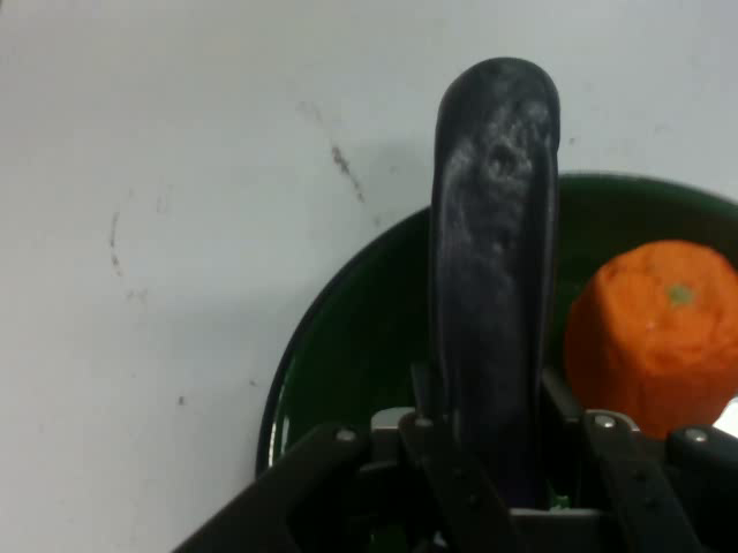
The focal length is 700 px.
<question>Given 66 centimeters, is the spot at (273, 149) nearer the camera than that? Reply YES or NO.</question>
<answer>YES</answer>
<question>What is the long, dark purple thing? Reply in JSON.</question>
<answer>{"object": "eggplant, probably a toy"}</answer>
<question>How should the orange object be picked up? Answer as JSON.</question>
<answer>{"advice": "Open the gripper wide, centre it over the object and close gently on its sides."}</answer>
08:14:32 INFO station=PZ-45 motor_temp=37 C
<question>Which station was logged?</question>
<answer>PZ-45</answer>
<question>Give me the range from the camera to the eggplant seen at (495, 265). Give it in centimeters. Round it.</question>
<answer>17 centimeters</answer>
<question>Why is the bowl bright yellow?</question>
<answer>It isn't; it's dark green.</answer>
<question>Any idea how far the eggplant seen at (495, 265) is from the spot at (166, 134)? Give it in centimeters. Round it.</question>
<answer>25 centimeters</answer>
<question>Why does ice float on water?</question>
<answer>Ice is less dense than liquid water.</answer>
